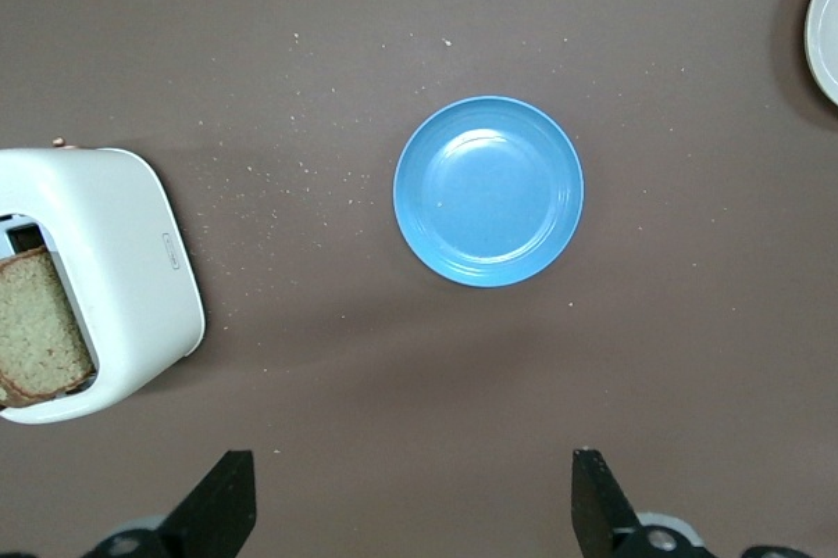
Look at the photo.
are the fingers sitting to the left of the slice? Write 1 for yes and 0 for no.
0
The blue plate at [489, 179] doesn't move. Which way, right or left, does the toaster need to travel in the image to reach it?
right
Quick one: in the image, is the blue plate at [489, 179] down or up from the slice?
up
